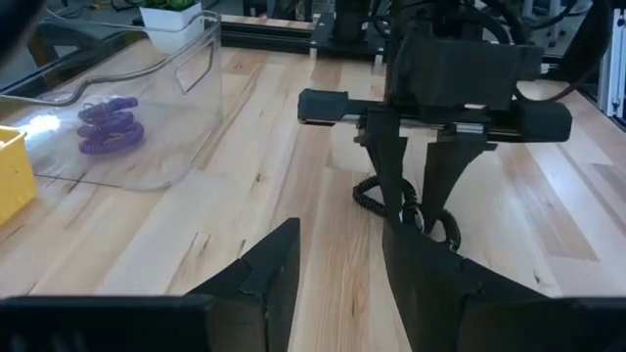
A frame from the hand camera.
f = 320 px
Query: Which one's further back, the surface at (480, 84) or the surface at (69, 286)?
Result: the surface at (69, 286)
Query: Which one's further back, the surface at (395, 275) or the surface at (528, 110)?
Result: the surface at (528, 110)
Query: Estimate depth: the surface at (110, 252). Round it.
Result: 23 centimeters
Query: Is distance camera to the surface at (157, 250) smaller than 40 centimeters?
Result: yes
Query: what is distance of the surface at (444, 222) to the camera
Round it.
Result: 26 centimeters
Query: Between the surface at (157, 250) and the surface at (480, 84), how far is it? Round it.
Result: 24 centimeters
